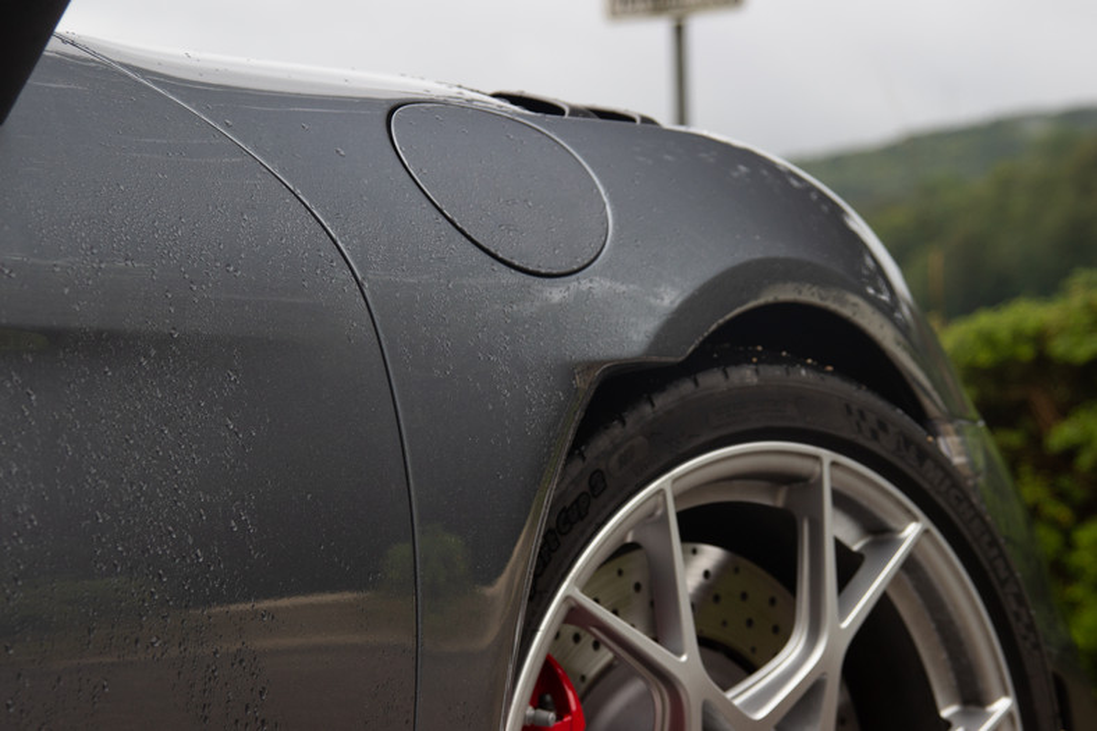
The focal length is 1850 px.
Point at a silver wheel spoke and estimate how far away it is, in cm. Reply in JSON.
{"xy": [810, 616], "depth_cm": 176.4}
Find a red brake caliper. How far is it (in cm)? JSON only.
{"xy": [554, 702], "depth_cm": 164.4}
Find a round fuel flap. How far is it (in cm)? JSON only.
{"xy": [506, 187], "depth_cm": 161.8}
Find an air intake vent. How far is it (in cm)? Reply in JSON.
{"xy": [570, 109], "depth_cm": 180.6}
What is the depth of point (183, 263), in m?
1.418
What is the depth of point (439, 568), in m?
1.488
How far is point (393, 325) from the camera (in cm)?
149.8
